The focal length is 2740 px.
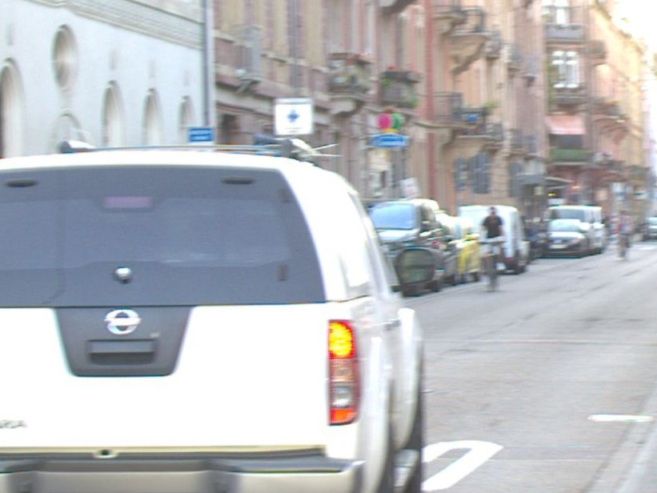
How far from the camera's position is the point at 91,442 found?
9768mm

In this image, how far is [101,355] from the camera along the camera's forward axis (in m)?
9.78

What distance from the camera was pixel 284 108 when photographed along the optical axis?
58452 millimetres

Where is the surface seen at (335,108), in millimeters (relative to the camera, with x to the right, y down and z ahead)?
(155, -2987, 59751)

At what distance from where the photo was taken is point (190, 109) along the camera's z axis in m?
49.5

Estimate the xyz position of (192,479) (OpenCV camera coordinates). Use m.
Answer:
(-0.48, 0.83, 9.77)

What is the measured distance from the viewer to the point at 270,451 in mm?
9722

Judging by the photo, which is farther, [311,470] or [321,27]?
[321,27]

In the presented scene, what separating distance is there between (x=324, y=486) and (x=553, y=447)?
925 centimetres

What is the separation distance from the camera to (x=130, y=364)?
9.73 m

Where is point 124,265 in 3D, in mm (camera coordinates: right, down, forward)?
(-840, 75, 11323)

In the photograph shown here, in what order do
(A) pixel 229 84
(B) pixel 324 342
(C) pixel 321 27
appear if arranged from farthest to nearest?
(C) pixel 321 27 > (A) pixel 229 84 > (B) pixel 324 342

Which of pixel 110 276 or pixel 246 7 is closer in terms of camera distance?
pixel 110 276

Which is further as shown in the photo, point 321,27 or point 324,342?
point 321,27

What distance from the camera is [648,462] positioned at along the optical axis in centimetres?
1760

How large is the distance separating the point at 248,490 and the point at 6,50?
28583 millimetres

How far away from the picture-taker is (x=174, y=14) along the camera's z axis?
4827 cm

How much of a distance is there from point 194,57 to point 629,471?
33458mm

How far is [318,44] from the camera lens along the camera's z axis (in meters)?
62.8

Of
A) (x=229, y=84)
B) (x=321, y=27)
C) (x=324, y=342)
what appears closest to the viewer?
(x=324, y=342)

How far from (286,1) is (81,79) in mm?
17302

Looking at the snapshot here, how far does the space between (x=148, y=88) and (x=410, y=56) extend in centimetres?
3345

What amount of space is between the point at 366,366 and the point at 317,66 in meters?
53.1
